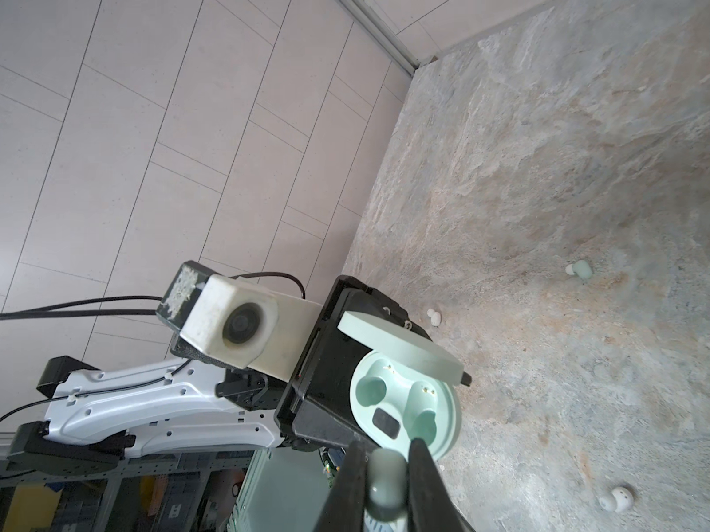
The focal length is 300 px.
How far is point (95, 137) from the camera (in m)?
0.526
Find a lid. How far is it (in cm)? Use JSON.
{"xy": [407, 348], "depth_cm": 10.9}
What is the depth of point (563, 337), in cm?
34.5
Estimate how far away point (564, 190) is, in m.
0.389
